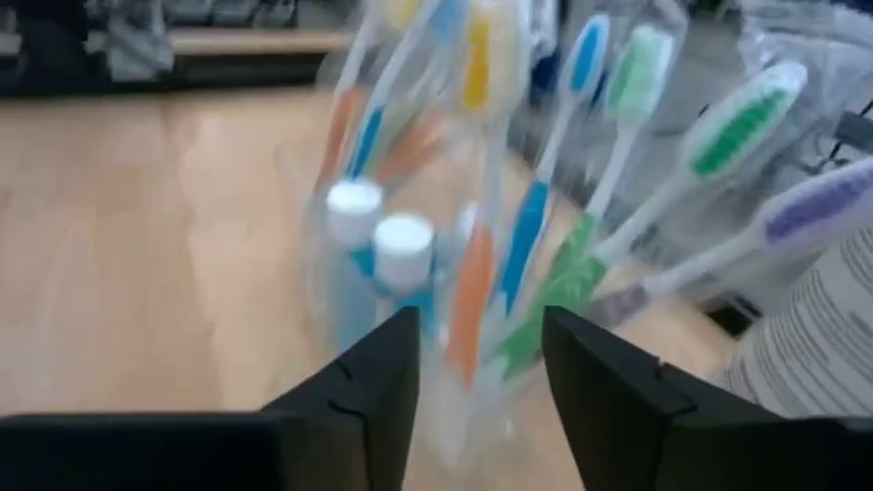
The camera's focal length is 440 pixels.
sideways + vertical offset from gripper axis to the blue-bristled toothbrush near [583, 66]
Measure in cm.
4.1 cm to the right, 6.1 cm up.
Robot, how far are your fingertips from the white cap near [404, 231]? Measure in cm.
6.8 cm.
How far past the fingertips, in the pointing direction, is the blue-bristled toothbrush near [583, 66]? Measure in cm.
7.4 cm.
